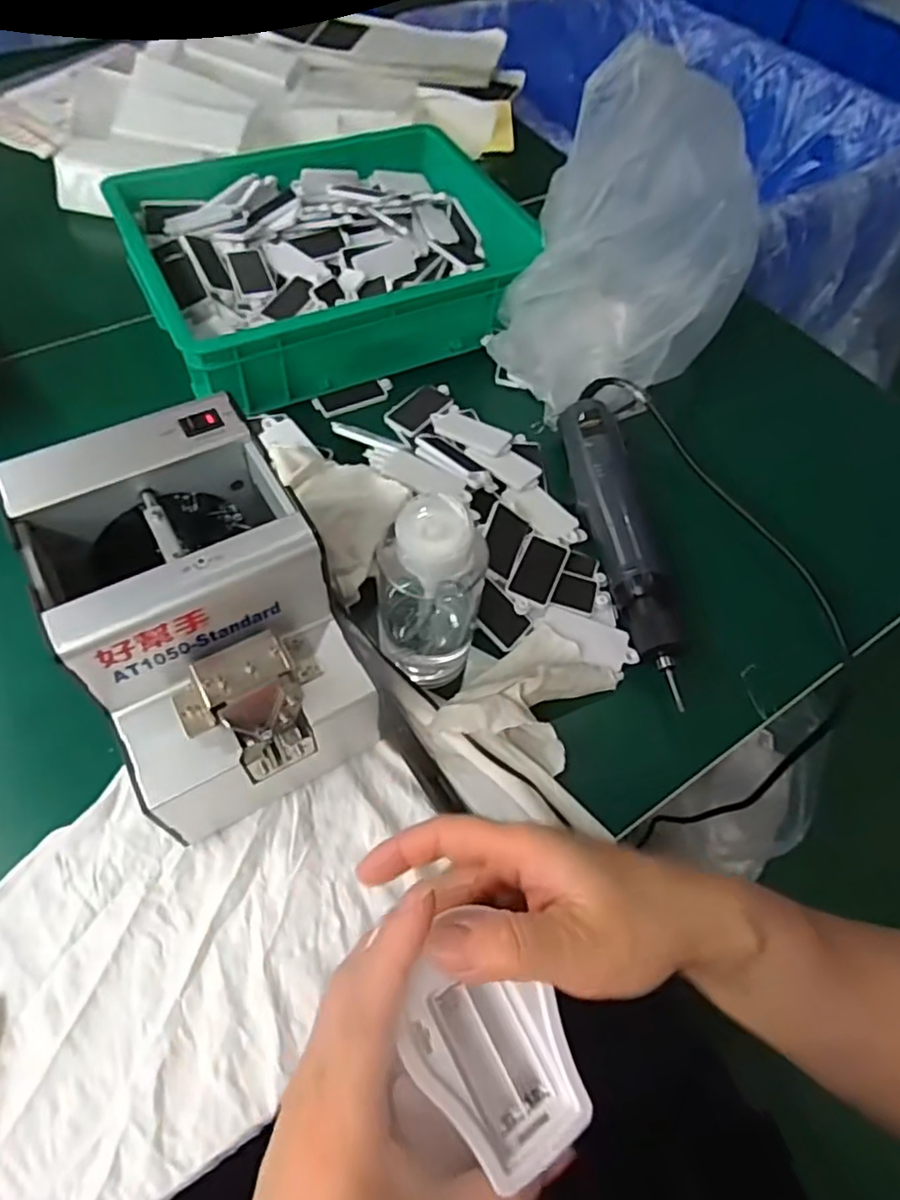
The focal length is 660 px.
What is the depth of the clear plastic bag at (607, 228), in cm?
51.7
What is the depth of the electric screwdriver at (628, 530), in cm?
48.6
